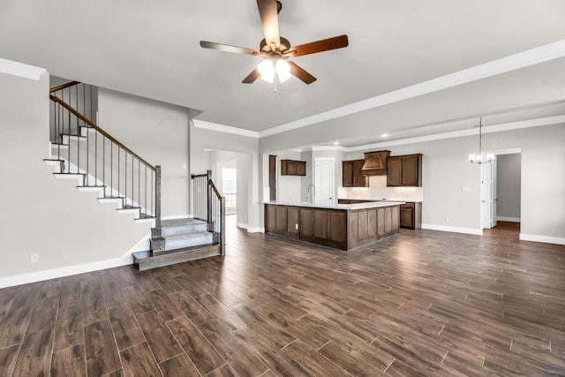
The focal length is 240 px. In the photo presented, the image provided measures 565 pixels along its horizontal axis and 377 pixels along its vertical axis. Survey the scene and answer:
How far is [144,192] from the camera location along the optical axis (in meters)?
5.29

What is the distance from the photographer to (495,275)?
11.8 feet

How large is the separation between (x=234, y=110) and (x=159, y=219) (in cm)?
266

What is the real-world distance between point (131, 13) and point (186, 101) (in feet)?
7.73

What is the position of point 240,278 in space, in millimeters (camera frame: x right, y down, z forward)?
(-620, 1332, 3523)

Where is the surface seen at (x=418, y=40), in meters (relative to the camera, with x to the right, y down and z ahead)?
(1.51, -1.66, 2.66)

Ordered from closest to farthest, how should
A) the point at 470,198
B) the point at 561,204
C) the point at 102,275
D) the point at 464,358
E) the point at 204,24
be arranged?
the point at 464,358
the point at 204,24
the point at 102,275
the point at 561,204
the point at 470,198

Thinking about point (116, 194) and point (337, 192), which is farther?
point (337, 192)

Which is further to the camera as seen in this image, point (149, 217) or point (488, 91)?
point (149, 217)

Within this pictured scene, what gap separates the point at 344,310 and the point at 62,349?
103 inches

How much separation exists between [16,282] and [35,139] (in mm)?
1995

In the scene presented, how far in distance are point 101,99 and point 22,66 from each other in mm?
1490

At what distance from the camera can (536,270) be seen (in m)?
3.78

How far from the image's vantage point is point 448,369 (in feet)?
5.82

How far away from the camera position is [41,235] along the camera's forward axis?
342 cm

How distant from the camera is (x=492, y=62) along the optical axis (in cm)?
309

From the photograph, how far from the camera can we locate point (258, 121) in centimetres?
592

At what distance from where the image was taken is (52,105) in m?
4.71

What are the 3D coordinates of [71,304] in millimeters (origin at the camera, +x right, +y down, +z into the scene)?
(-2453, 1342, 2764)

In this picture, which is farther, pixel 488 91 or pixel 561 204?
pixel 561 204

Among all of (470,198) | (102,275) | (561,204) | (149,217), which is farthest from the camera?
(470,198)

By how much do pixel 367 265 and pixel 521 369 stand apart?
235cm

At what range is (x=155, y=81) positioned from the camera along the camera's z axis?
376 cm
